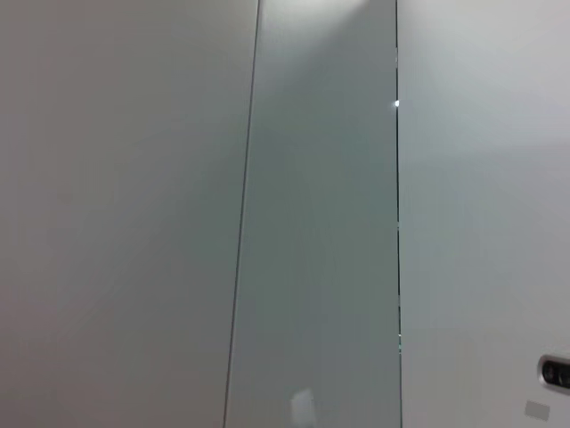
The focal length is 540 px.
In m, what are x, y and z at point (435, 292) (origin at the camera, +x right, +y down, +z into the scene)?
(0.263, 0.128, 0.920)

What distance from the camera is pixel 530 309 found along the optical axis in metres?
0.823

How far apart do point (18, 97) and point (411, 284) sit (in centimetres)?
71.2

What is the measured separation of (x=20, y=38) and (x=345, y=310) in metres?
0.549

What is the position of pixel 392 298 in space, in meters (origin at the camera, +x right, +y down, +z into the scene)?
(0.195, 0.141, 0.936)

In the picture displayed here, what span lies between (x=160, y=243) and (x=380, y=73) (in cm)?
66.8

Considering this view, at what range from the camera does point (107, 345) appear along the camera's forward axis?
1.518 feet

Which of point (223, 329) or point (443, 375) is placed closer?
point (223, 329)

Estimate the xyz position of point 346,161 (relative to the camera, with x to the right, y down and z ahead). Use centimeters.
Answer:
(11.0, -8.8, 87.8)

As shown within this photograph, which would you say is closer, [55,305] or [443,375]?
[55,305]

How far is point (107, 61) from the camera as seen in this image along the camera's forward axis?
50.3cm

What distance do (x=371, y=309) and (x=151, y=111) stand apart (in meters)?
0.497

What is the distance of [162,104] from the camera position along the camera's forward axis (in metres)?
0.553

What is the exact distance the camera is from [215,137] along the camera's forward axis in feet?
2.021

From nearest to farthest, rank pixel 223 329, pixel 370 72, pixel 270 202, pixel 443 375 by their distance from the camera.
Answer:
pixel 223 329 < pixel 270 202 < pixel 443 375 < pixel 370 72

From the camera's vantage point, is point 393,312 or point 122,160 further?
point 393,312

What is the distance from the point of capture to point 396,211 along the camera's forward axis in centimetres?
100.7

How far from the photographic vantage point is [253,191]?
659 mm

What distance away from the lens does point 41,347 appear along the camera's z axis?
417 mm

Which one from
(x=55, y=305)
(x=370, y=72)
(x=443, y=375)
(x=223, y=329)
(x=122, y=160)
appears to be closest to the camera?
(x=55, y=305)

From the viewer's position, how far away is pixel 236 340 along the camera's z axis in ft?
1.951

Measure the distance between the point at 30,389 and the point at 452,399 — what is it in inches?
25.79

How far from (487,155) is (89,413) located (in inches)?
29.69
